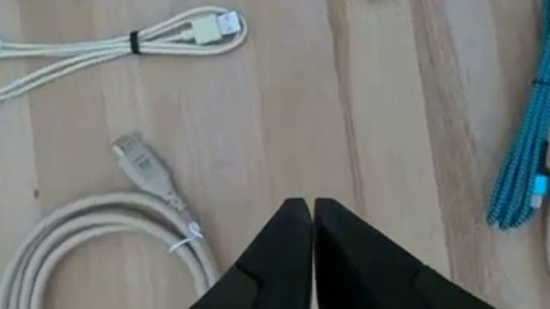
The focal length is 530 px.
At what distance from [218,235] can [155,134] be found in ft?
0.23

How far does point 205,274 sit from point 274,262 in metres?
0.23

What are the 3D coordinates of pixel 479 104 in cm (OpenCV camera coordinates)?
(11.7, -2.9, 30.5)

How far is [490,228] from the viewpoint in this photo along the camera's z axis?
30.6cm

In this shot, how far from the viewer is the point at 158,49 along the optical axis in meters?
0.31

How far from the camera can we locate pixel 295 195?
310 mm

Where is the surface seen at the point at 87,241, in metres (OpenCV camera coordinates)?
(-0.112, 0.052, 0.314)

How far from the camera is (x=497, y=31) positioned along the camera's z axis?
304 millimetres

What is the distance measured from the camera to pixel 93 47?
31.0cm

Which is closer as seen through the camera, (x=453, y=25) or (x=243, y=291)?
(x=243, y=291)

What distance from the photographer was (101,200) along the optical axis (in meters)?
0.30

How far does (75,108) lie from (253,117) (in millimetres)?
108

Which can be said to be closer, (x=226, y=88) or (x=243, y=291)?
(x=243, y=291)

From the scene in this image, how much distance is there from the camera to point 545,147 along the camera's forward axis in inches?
11.32

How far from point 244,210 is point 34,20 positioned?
0.569ft

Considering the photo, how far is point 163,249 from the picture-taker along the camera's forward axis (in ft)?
1.02

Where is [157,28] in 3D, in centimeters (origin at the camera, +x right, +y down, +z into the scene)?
(-7.0, -7.5, 30.6)

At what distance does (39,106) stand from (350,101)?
0.19 meters

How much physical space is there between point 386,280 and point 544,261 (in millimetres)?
274

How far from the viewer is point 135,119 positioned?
12.29 inches

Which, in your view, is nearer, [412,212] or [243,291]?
[243,291]
